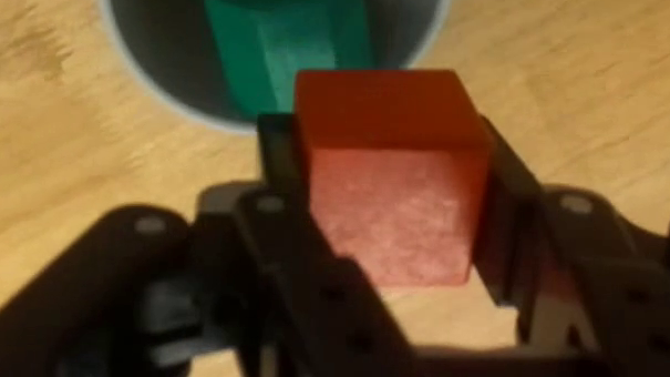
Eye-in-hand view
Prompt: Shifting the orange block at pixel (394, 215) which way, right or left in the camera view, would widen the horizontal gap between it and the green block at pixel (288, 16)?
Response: right

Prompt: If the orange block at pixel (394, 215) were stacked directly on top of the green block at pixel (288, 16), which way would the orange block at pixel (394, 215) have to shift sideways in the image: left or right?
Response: left

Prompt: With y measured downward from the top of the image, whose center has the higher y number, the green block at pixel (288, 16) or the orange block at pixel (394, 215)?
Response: the orange block

